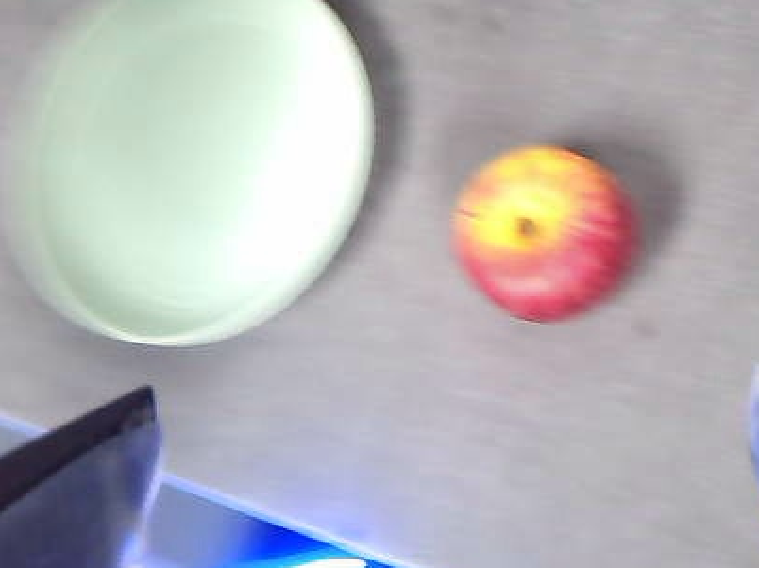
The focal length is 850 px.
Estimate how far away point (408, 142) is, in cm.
41.8
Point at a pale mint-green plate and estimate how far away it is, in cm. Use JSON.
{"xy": [195, 138], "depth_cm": 45.4}
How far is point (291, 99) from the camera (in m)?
0.441
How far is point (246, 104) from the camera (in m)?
0.448
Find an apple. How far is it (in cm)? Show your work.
Location: (544, 217)
Opposite edges: (474, 281), (617, 179)
Span in the image = sqrt((617 - 474)^2 + (281 - 179)^2) = 176 px
Physical span ≈ 6.9 cm
Depth = focal length * physical span / span in the image = 850 * 6.9 / 176 = 33.3 cm
